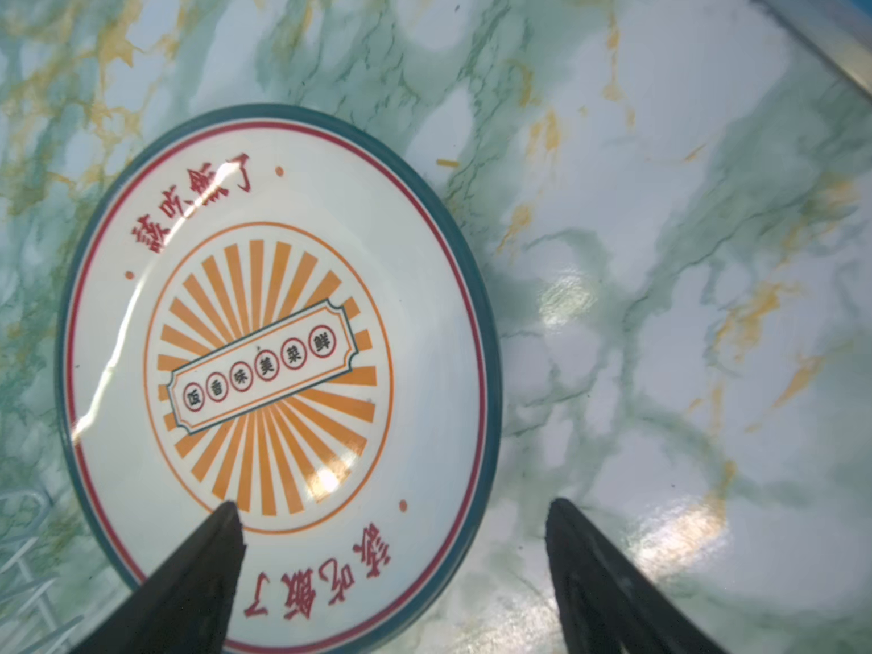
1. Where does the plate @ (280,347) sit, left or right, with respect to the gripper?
left
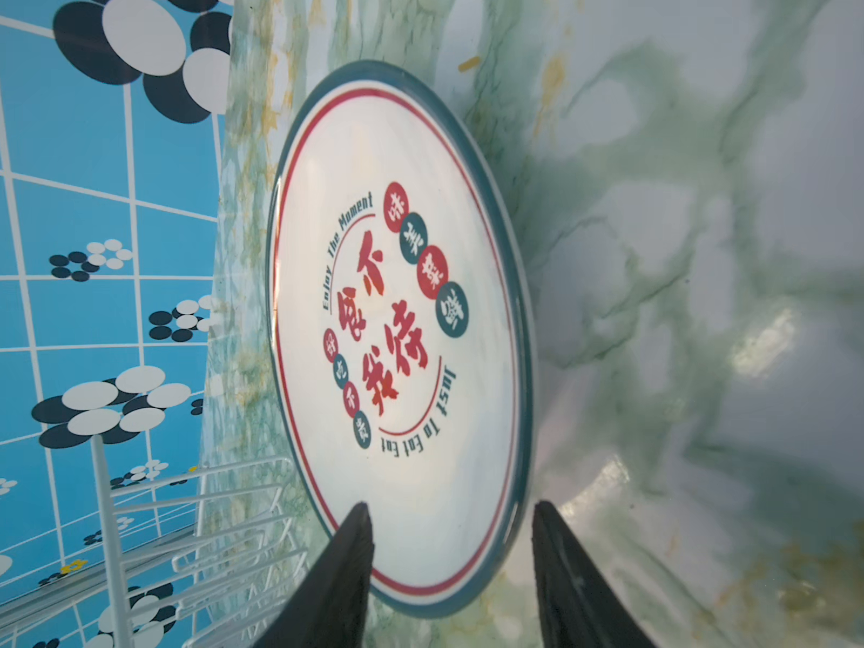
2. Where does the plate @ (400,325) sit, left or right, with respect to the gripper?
left
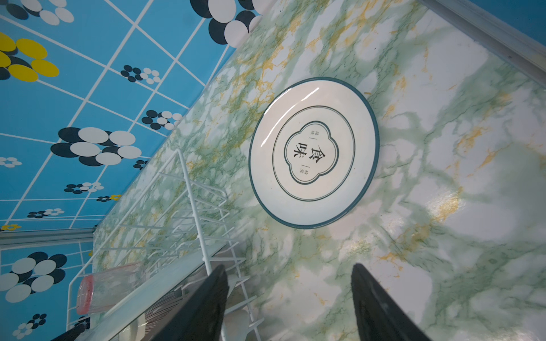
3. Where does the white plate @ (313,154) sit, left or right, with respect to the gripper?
right
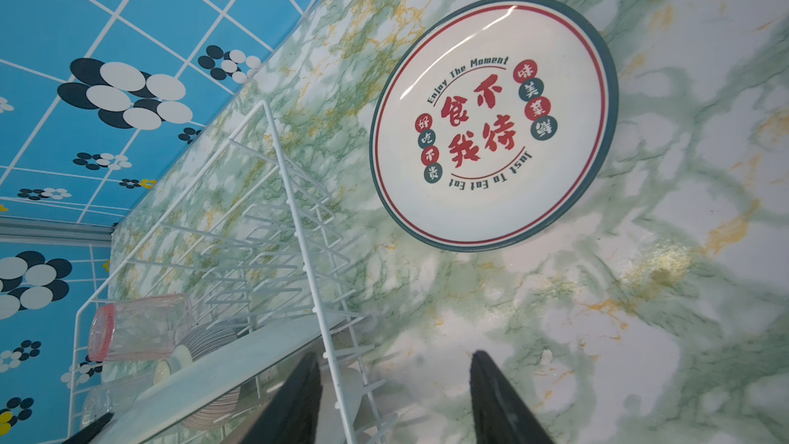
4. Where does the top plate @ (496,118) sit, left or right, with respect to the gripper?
right
